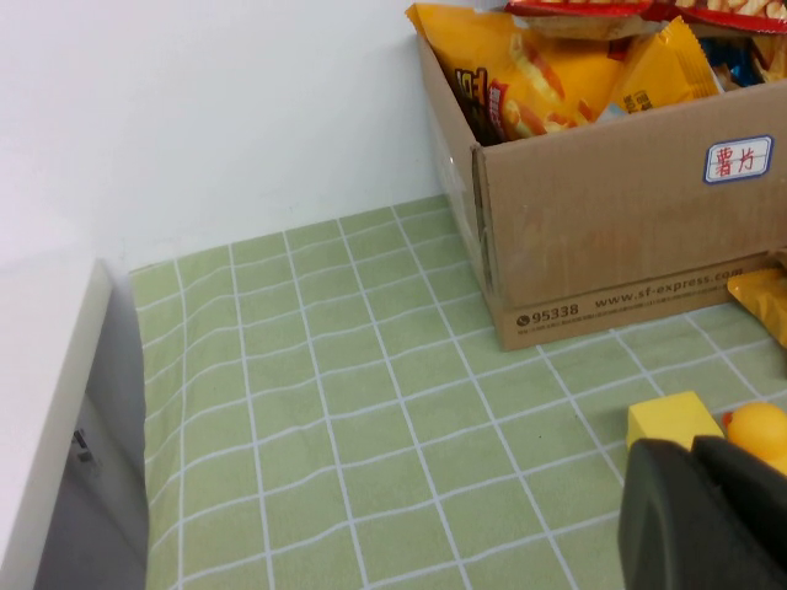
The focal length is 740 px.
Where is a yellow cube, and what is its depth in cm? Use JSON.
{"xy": [670, 420], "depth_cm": 39.8}
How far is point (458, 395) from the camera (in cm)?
49.5
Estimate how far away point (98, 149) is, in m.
0.624
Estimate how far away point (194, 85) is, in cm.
60.5
